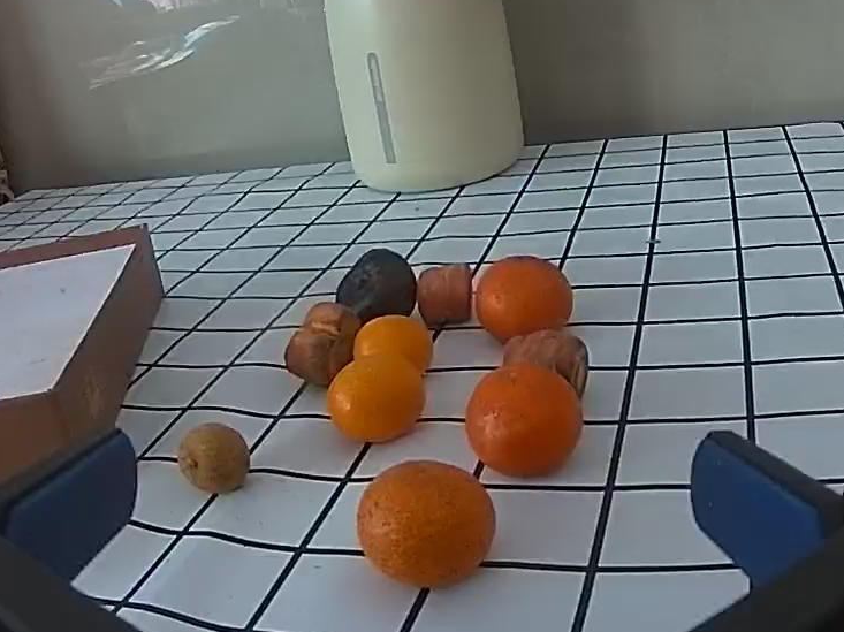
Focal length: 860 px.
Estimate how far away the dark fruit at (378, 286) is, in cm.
43.0
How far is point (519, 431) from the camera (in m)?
0.276
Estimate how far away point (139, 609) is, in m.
0.245
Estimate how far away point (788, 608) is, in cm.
6.5
